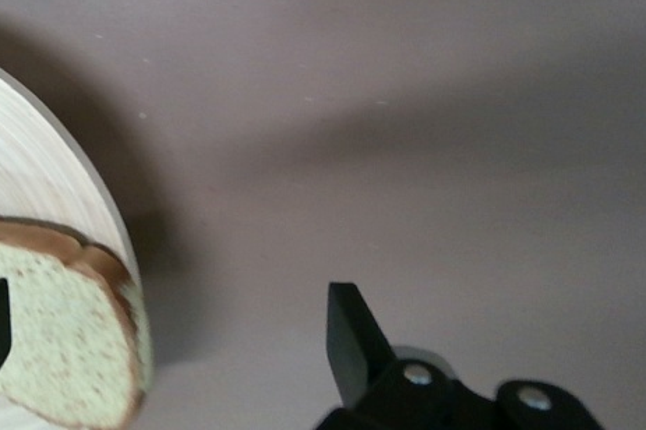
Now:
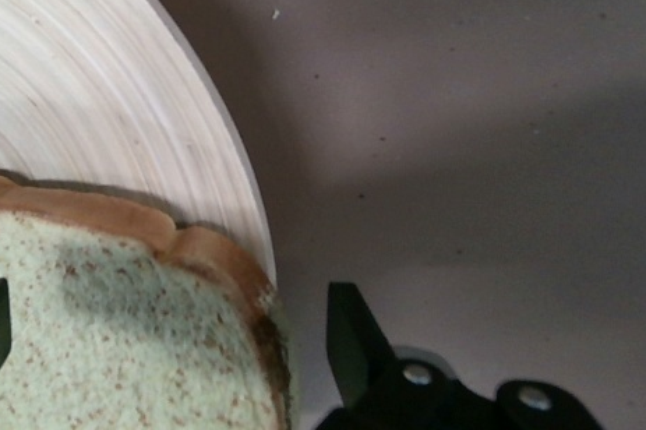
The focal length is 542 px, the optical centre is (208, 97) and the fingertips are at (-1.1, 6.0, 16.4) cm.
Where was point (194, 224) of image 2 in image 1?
[92, 244]
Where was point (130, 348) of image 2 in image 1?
[54, 317]
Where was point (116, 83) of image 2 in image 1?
[43, 163]
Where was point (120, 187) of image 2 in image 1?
[51, 222]
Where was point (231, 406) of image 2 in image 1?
[108, 347]
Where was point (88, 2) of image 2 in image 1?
[23, 122]
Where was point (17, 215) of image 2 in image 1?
out of view
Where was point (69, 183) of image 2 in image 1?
[21, 219]
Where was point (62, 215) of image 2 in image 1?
[13, 241]
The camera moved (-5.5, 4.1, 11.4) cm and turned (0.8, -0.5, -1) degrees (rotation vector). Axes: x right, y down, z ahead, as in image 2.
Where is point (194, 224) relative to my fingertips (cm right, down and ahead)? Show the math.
Match in image 1: (92, 244)
Lens distortion: small
With the camera's turn undone = (92, 244) rotated by (-0.8, 0.5, 1) degrees = (94, 250)
Parallax in x = 94 − 194 = -100 px
Pixels from centre = 94 − 208 = -114 px
Depth = (focal length × move right − pixels from centre × move ahead) / parallax = (542 × (-5.5) − (-114) × 11.4) / (-100) = (-2981 − (-1299.6)) / (-100) = -1681.4 / (-100) = 16.8 cm
Right of the camera = (x − centre x) × depth / focal length = (194 − 208) × 16.8 / 542 = -0.4 cm
Down from the camera = (y − centre y) × depth / focal length = (224 − 97) × 16.8 / 542 = 3.9 cm
From the fingertips = (right, down, depth) − fingertips = (-0.4, 3.9, 16.8) − (-1.1, 6.0, 16.4) = (0.7, -2.1, 0.4) cm
Between the fingers? no
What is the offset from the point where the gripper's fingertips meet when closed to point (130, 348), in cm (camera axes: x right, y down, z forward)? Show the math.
Match in image 1: (54, 317)
Lens distortion: small
With the camera's turn undone = (54, 317) rotated by (-0.8, 0.5, 1) degrees = (54, 323)
Parallax in x = 54 − 130 = -76 px
Pixels from centre = 54 − 208 = -154 px
Depth = (focal length × move right − pixels from centre × move ahead) / parallax = (542 × (-5.5) − (-154) × 11.4) / (-76) = (-2981 − (-1755.6)) / (-76) = -1225.4 / (-76) = 16.1 cm
Right of the camera = (x − centre x) × depth / focal length = (130 − 208) × 16.1 / 542 = -2.3 cm
Down from the camera = (y − centre y) × depth / focal length = (348 − 97) × 16.1 / 542 = 7.5 cm
From the fingertips = (right, down, depth) − fingertips = (-2.3, 7.5, 16.1) − (-1.1, 6.0, 16.4) = (-1.2, 1.5, -0.3) cm
Between the fingers? maybe
